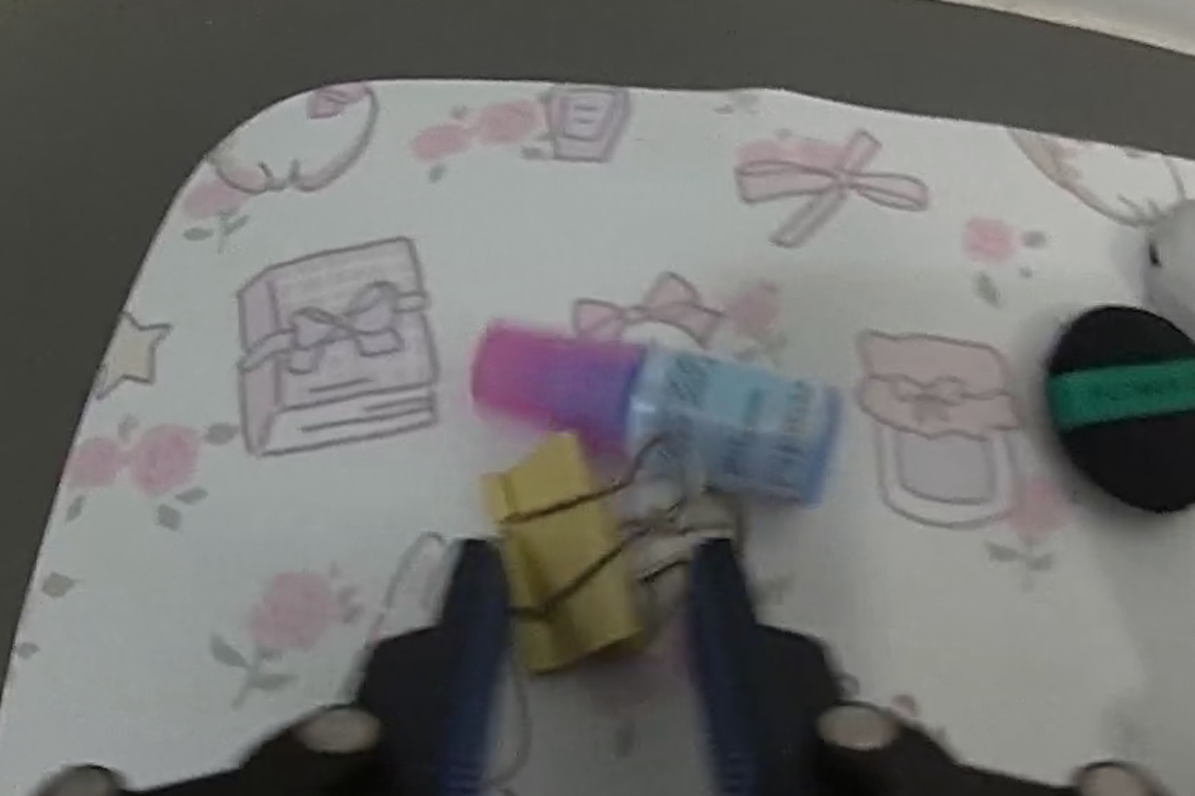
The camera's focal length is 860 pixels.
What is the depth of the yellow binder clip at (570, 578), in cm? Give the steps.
True size ≈ 3.3 cm
Edge pixels: (538, 443), (590, 659)
Size in the image = √((590 − 538)² + (659 − 443)²) = 222 px
Distance from the camera = focal length × true size / size in the image = 860 × 3.3 / 222 = 12.8 cm
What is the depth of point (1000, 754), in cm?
11.3
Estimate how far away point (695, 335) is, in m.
0.15
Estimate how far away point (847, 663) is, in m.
0.12
